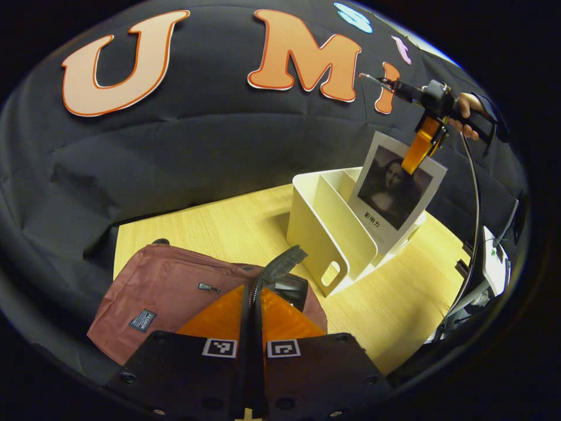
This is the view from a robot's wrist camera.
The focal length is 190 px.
Question: Less than 100 millimetres between the lens and the maroon schoolbag @ x=166, y=286?
1) Yes
2) No
Answer: 2

Question: Less than 600 millimetres between the lens and the cream bookshelf @ x=324, y=234?
1) No
2) Yes
Answer: 2

Question: Less than 230 millimetres between the lens and the table @ x=225, y=228?
1) No
2) Yes
Answer: 1

Question: Less than 720 millimetres between the lens and the spot at x=349, y=298?
1) No
2) Yes
Answer: 2

Question: Less than 560 millimetres between the lens and the spot at x=172, y=263?
1) Yes
2) No
Answer: 1

Question: Less than 60 millimetres between the lens and the spot at x=243, y=329?
1) Yes
2) No
Answer: 2

